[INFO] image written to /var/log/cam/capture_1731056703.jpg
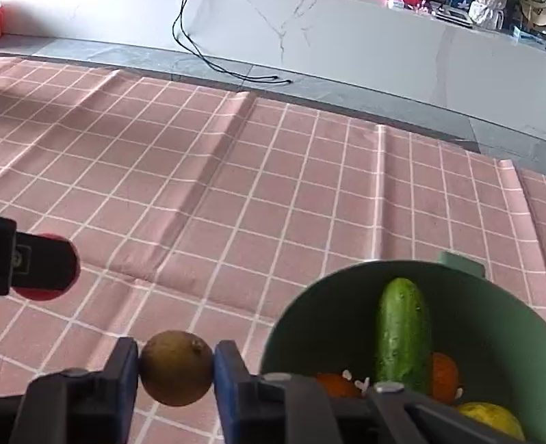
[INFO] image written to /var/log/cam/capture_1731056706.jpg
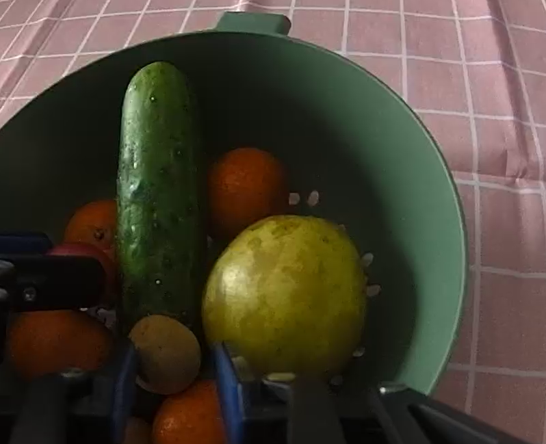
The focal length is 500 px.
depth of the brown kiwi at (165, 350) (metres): 0.163
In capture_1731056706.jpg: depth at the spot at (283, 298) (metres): 0.165
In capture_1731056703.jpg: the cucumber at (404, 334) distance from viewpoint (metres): 0.262
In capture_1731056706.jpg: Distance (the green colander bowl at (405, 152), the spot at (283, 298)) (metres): 0.068
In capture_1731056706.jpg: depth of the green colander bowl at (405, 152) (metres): 0.180
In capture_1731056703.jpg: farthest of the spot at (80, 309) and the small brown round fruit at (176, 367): spot at (80, 309)
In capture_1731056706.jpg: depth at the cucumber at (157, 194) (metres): 0.187
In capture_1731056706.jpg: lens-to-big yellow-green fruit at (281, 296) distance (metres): 0.165
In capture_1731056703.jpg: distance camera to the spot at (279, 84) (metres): 1.648
